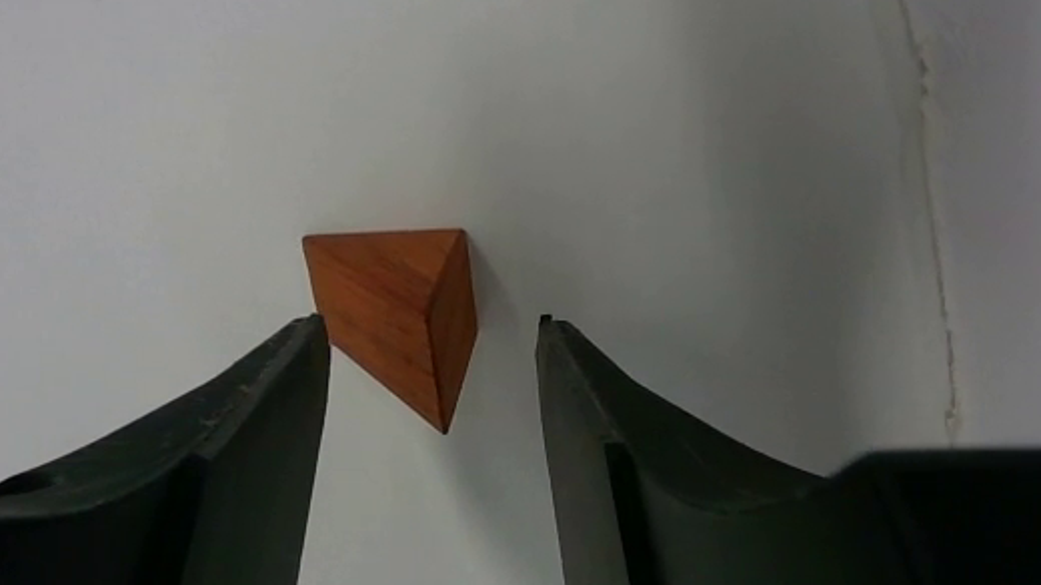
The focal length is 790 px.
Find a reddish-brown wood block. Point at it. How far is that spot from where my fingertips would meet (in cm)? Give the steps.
Where the fingertips would meet: at (428, 341), depth ≈ 14.9 cm
Reddish-brown wood block: at (391, 291), depth ≈ 16.4 cm
Forward = object depth − fingertip depth = 16.4 − 14.9 = 1.5 cm
Right of the fingertips ≈ -0.8 cm
Down from the fingertips ≈ -0.8 cm
Distance = √(forward² + right² + down²) = √(1.5² + (-0.8)² + (-0.8)²) = 1.9 cm
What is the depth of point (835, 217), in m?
0.167
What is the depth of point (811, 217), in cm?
16.8
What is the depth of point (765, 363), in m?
0.184
